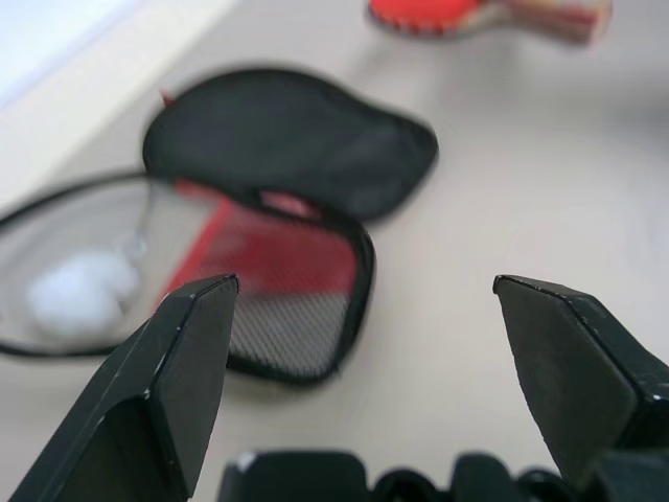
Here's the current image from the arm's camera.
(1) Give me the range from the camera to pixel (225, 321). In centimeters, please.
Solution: 9.5
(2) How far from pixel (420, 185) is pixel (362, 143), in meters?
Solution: 0.061
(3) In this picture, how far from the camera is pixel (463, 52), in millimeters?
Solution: 379
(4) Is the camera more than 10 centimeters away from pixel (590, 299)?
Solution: no
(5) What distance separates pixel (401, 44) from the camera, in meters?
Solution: 0.406
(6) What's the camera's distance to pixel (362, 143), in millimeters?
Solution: 324
